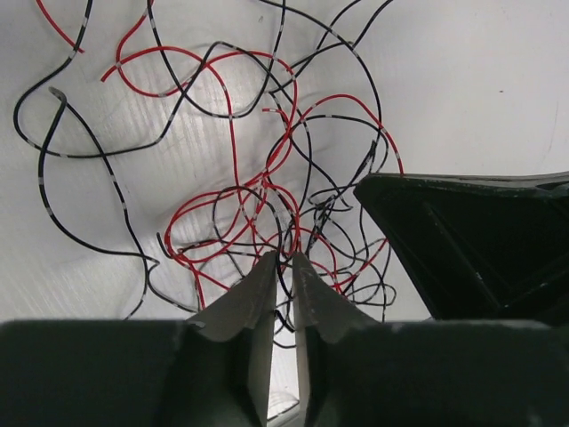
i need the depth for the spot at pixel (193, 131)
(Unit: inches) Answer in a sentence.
The spot at pixel (193, 131) is at a depth of 6.9 in.

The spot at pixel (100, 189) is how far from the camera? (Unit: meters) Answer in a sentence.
The spot at pixel (100, 189) has a depth from the camera of 0.165 m.

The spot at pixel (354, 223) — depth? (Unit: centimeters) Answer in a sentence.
From where the picture was taken, the spot at pixel (354, 223) is about 24.1 cm away.

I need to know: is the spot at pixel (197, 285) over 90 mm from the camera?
Yes.

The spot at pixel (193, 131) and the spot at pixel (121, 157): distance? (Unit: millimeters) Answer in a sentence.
From the spot at pixel (193, 131) to the spot at pixel (121, 157) it is 37 mm.

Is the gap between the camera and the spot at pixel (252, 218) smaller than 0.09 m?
No.

